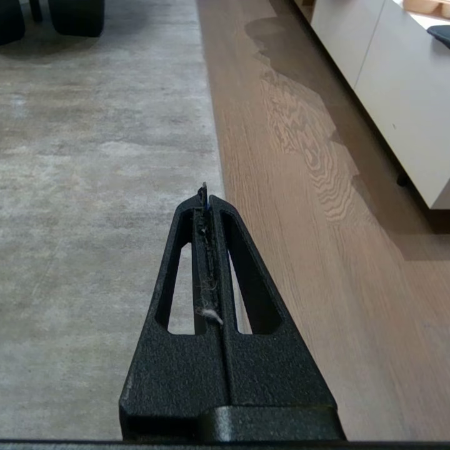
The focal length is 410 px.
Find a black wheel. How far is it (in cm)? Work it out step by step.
Position in the image: (85, 19)
Opposite edges: (51, 18), (103, 18)
Apparent size = 103 - 51 = 52 px
True size ≈ 24.1 cm
Depth = focal length * true size / apparent size = 410 * 24.1 / 52 = 190.0 cm
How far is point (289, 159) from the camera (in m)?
1.262
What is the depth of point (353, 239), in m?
1.040
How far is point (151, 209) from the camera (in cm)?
110.6
